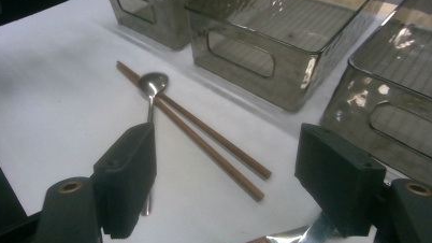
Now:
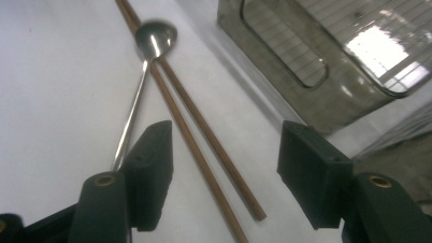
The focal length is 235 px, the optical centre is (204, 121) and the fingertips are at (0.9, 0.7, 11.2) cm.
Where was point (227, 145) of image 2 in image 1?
[226, 134]
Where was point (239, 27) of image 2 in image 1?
[211, 60]
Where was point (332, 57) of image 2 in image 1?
[274, 50]
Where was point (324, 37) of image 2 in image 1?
[266, 40]
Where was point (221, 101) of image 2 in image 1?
[213, 109]
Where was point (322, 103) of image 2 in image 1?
[280, 84]
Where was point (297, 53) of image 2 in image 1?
[254, 60]
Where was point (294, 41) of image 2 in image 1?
[250, 55]
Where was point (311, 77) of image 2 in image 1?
[267, 70]
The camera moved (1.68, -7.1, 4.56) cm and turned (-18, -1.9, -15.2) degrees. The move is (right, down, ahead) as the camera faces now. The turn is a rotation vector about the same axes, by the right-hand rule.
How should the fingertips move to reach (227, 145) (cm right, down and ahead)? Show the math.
Same point in image 1: (226, 134)
Lens distortion: small
With the camera's turn undone = (226, 134) rotated by (18, 1.9, 15.2) degrees = (240, 66)
Parallax in y = 66 - 145 = -79 px
Pixels from centre = 66 - 121 = -55 px
Depth = (focal length * move down - pixels from centre * move ahead) / parallax = (235 * (-7.1) - (-55) * 4.56) / (-79) = (-1668.5 - (-250.8)) / (-79) = -1417.7 / (-79) = 17.9 cm
Right of the camera = (x - centre x) * depth / focal length = (227 - 204) * 17.9 / 235 = 1.8 cm
Down from the camera = (y - centre y) * depth / focal length = (145 - 121) * 17.9 / 235 = 1.8 cm
Offset = (right, down, depth) - fingertips = (1.8, 1.8, 17.9) - (0.9, 0.7, 11.2) = (0.9, 1.1, 6.7) cm
Between the fingers? no
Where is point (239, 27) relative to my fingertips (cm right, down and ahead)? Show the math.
Same point in image 1: (211, 60)
Lens distortion: small
With the camera's turn undone = (211, 60) rotated by (18, 1.9, 15.2) degrees = (249, -22)
Parallax in y = -22 - 27 = -49 px
Pixels from centre = -22 - 121 = -143 px
Depth = (focal length * move down - pixels from centre * move ahead) / parallax = (235 * (-7.1) - (-143) * 4.56) / (-49) = (-1668.5 - (-652.08)) / (-49) = -1016.42 / (-49) = 20.7 cm
Right of the camera = (x - centre x) * depth / focal length = (239 - 204) * 20.7 / 235 = 3.1 cm
Down from the camera = (y - centre y) * depth / focal length = (27 - 121) * 20.7 / 235 = -8.3 cm
Offset = (right, down, depth) - fingertips = (3.1, -8.3, 20.7) - (0.9, 0.7, 11.2) = (2.2, -9.0, 9.5) cm
Between the fingers? no
